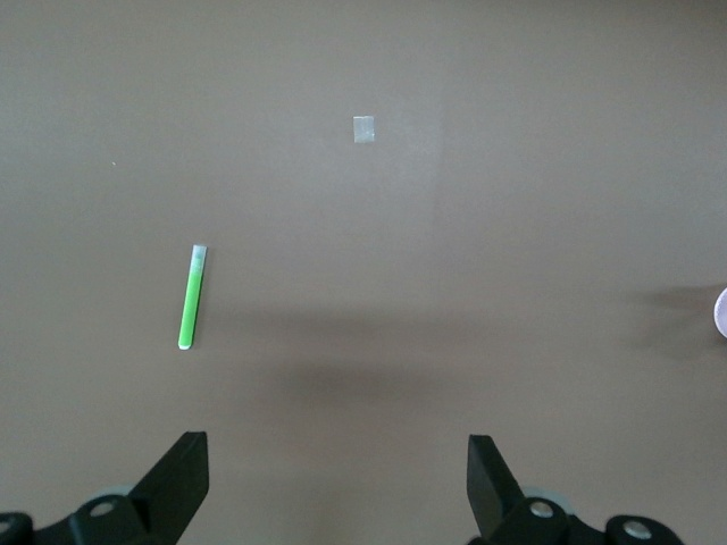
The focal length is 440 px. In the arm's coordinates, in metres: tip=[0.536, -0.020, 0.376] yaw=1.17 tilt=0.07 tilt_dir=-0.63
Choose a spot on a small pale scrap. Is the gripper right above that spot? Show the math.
Small pale scrap: pixel (365, 131)
Where the gripper would land: (363, 278)
Error right in the image ≈ 0.004 m
Error up in the image ≈ 0.177 m
Image right, in the arm's axes = (cos(yaw), sin(yaw)) = (cos(1.17), sin(1.17)) = (0.390, 0.921)
Image up, in the arm's axes = (-sin(yaw), cos(yaw)) = (-0.921, 0.390)
Move = error right * image right + error up * image up = 0.004 * (0.390, 0.921) + 0.177 * (-0.921, 0.390) = (-0.161, 0.073) m
Goal = tip + move = (0.536, -0.020) + (-0.161, 0.073) = (0.375, 0.053) m
Length of the move = sqrt((-0.161)^2 + 0.073^2) = 0.177 m
Lined up (within 0.02 m)? 0.177 >= 0.02, so no
